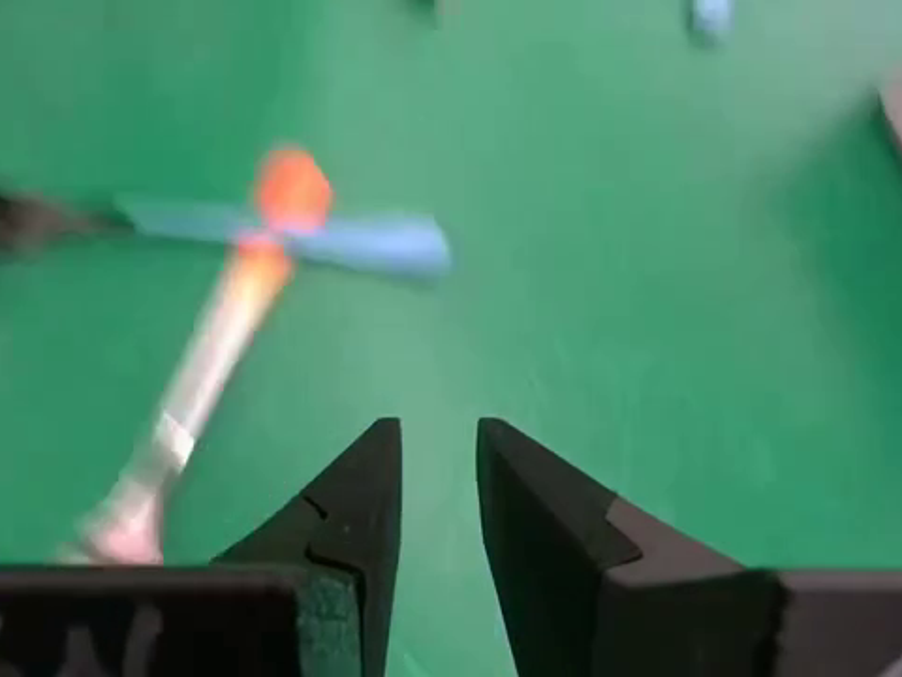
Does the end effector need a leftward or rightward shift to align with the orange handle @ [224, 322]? left
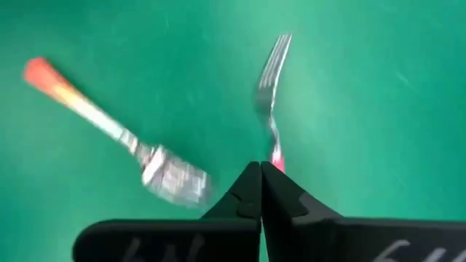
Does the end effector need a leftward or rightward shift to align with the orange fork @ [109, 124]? left
